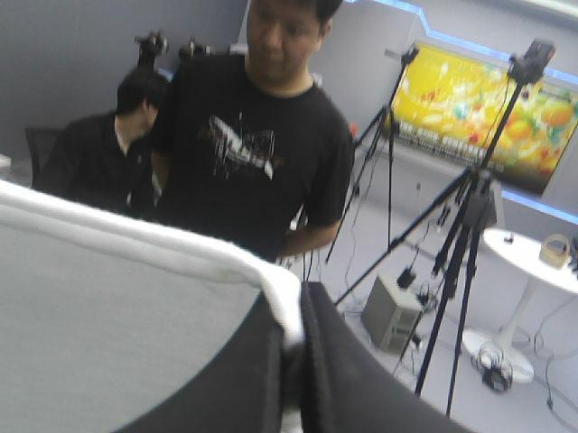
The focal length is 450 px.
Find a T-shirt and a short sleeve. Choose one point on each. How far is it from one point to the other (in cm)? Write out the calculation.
T-shirt: pixel (257, 155), depth: about 89.2 cm
Short sleeve: pixel (326, 200), depth: about 96.9 cm
Gap across the image: about 17.1 cm
Depth gap = 96.9 - 89.2 = 7.7 cm
Total distance = sqrt(gap across the image^2 + depth gap^2) = sqrt(17.1^2 + 7.7^2) = 18.8 cm
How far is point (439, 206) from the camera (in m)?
1.91
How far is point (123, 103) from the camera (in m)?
1.82
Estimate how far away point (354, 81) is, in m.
5.16
